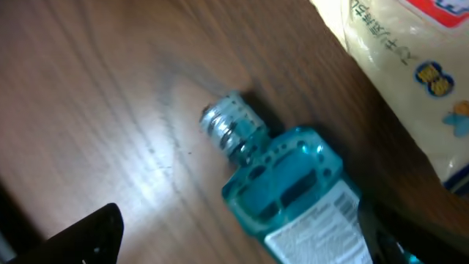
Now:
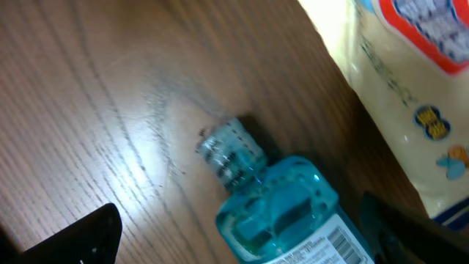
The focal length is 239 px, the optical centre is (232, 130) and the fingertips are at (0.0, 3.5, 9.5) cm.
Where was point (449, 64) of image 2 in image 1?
[448, 17]
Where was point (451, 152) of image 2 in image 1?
[457, 109]
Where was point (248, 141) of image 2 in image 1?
[248, 111]
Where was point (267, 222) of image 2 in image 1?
[271, 191]
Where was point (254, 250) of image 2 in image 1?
[261, 221]
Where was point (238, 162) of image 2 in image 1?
[240, 131]
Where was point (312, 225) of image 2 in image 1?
[318, 192]
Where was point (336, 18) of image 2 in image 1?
out of view
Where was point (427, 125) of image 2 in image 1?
[429, 82]
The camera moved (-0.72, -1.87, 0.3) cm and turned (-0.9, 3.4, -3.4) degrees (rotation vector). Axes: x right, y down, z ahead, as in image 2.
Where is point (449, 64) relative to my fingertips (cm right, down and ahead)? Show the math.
In image 1: (448, 17)
Lens distortion: small
Corrected for the turn = (448, 17) rotated by (0.9, -3.4, 3.4) degrees = (431, 30)
Disparity in y = 30 - 64 = -34 px
Pixels from centre = 30 - 130 = -100 px
Depth = (focal length * move down - pixels from centre * move ahead) / disparity = (239 * (-1.87) - (-100) * 0.3) / (-34) = (-446.93 - (-30)) / (-34) = -416.93 / (-34) = 12.3 cm
Right of the camera ~ 11.3 cm
Down from the camera ~ -3.5 cm
From the fingertips = (right, down, depth) - fingertips = (11.3, -3.5, 12.3) - (0.0, 3.5, 9.5) = (11.3, -7.0, 2.8) cm
Is that point where the fingertips would close? no
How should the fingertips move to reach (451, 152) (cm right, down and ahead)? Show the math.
In image 1: (457, 109)
Lens distortion: small
Corrected for the turn = (457, 109) rotated by (0.9, -3.4, 3.4) degrees = (433, 119)
Disparity in y = 119 - 152 = -33 px
Pixels from centre = 119 - 130 = -11 px
Depth = (focal length * move down - pixels from centre * move ahead) / disparity = (239 * (-1.87) - (-11) * 0.3) / (-33) = (-446.93 - (-3.3)) / (-33) = -443.63 / (-33) = 13.4 cm
Right of the camera = (x - centre x) * depth / focal length = (451 - 232) * 13.4 / 239 = 12.3 cm
Down from the camera = (y - centre y) * depth / focal length = (152 - 130) * 13.4 / 239 = 1.2 cm
From the fingertips = (right, down, depth) - fingertips = (12.3, 1.2, 13.4) - (0.0, 3.5, 9.5) = (12.3, -2.3, 3.9) cm
Is that point where the fingertips would close? no
